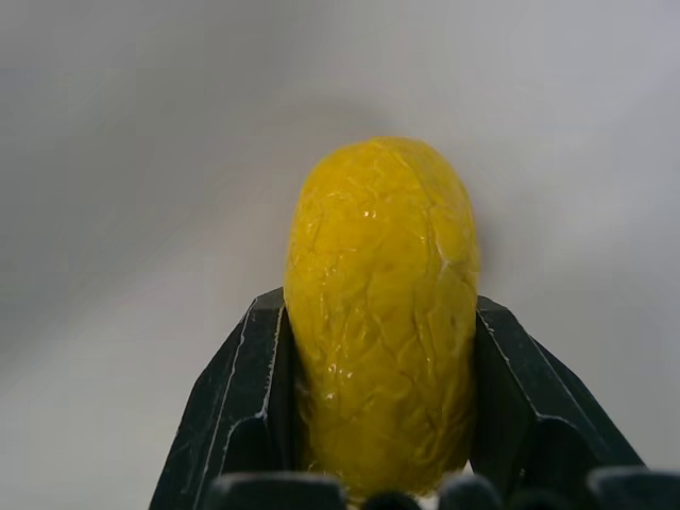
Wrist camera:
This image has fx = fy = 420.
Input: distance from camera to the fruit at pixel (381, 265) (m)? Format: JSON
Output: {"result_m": 0.065}
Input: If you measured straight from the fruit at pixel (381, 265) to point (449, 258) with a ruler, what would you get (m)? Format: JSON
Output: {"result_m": 0.011}
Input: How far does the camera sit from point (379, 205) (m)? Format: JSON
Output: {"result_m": 0.069}
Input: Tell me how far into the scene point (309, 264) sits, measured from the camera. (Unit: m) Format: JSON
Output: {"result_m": 0.069}
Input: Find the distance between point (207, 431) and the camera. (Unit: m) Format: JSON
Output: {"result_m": 0.057}
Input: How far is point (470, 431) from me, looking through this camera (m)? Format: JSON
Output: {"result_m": 0.070}
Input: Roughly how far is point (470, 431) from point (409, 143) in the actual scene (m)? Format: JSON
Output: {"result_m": 0.051}
